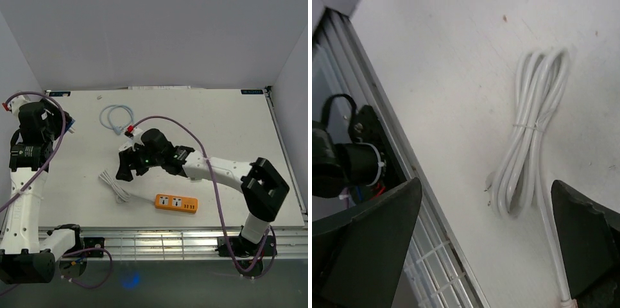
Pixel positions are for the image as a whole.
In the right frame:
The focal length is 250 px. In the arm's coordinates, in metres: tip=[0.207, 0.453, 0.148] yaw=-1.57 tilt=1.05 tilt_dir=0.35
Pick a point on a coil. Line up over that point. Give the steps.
Coil: pixel (531, 144)
Going straight down, the gripper lands at: (552, 181)
Offset right in the picture ≈ -0.013 m
Offset up in the picture ≈ 0.036 m
Picture right, in the arm's axes = (cos(yaw), sin(yaw)) = (cos(-1.57), sin(-1.57)) = (0.001, -1.000)
Picture up, in the arm's axes = (-sin(yaw), cos(yaw)) = (1.000, 0.001)
Move = offset right · picture right + offset up · picture up = -0.013 · (0.001, -1.000) + 0.036 · (1.000, 0.001) = (0.036, 0.013) m
Goal = tip + move = (0.207, 0.453) + (0.036, 0.013) = (0.243, 0.466) m
Length of the move = √(0.036² + 0.013²) = 0.038 m
Already lined up (within 0.02 m)? 0.038 ≥ 0.02, so no
